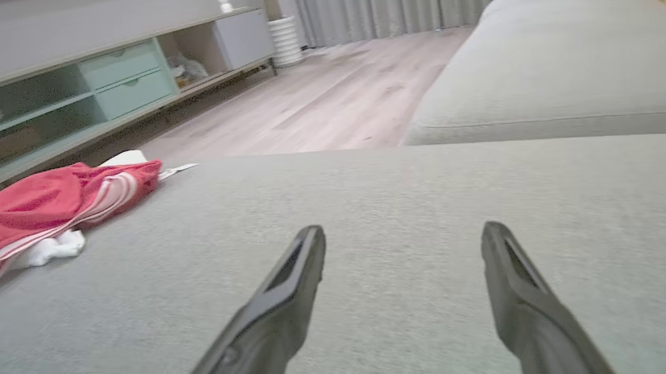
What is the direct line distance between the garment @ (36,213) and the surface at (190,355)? My estimate is 31.2 centimetres.
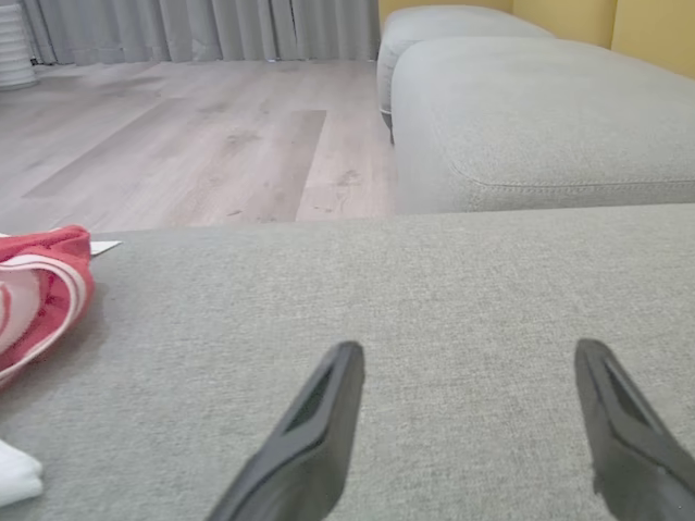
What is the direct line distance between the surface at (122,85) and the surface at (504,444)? My estimate is 314.9 centimetres.
